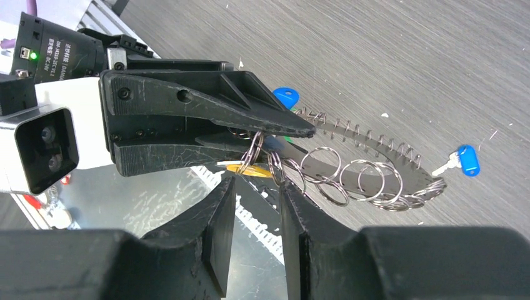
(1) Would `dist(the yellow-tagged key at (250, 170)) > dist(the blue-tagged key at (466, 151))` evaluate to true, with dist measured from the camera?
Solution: no
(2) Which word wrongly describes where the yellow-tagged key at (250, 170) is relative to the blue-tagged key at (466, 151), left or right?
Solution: right
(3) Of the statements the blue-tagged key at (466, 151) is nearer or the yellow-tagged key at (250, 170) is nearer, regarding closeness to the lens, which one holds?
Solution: the yellow-tagged key is nearer
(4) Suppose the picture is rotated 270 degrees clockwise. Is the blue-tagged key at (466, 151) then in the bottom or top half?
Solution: top
